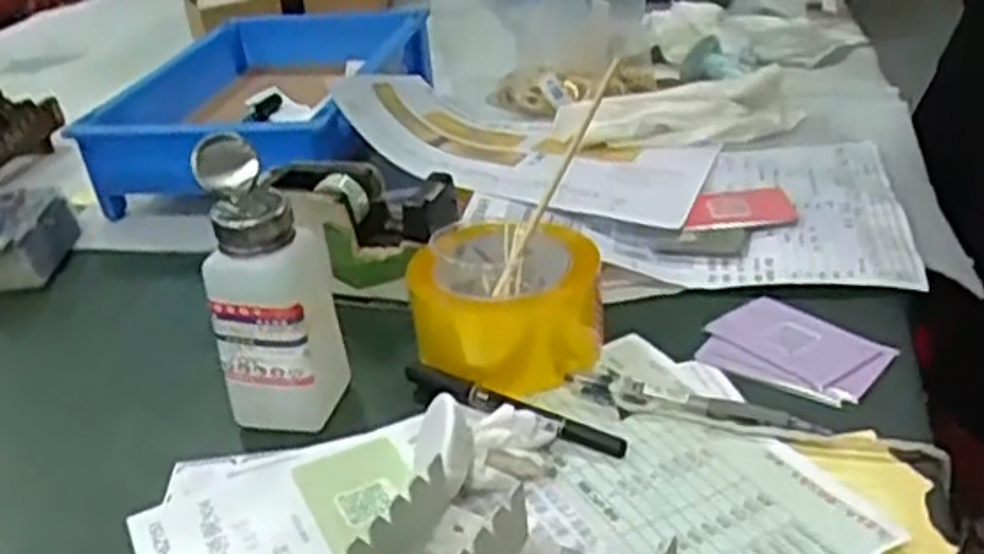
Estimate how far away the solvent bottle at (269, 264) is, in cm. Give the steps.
Edges: (239, 135), (296, 431)
True span ≈ 15.9 cm
Span in the image = √((296 − 239)² + (431 − 135)²) = 301 px
Focal length ≈ 1000 px
Distance = focal length × true span ÷ span in the image = 1000 × 15.9 ÷ 301 = 52.8 cm
